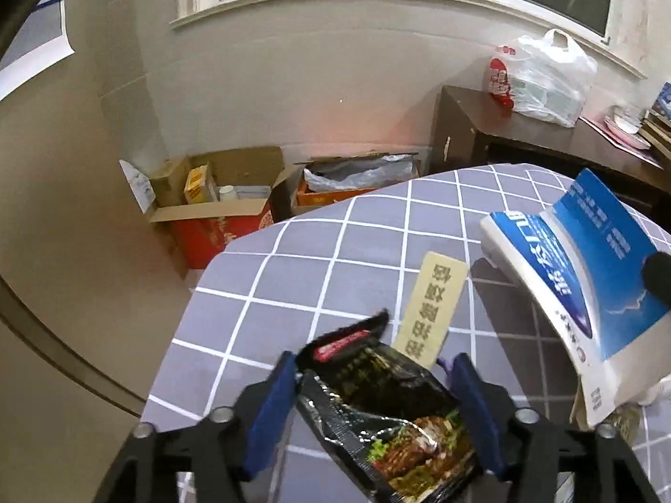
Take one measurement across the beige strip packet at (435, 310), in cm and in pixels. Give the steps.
Actual size ≈ 1.9 cm
Opposite edges: (408, 301), (452, 317)
Size in pixels = √((452 − 408)² + (317 − 301)²) = 47 px
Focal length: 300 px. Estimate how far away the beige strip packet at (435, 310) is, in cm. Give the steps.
Distance from the camera = focal length × actual size / size in pixels = 300 × 1.9 / 47 = 12.1 cm
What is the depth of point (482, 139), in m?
0.461
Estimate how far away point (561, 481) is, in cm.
8.6
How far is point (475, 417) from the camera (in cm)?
8.2
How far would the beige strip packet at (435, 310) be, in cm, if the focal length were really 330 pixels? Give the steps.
Distance from the camera = focal length × actual size / size in pixels = 330 × 1.9 / 47 = 13.3 cm
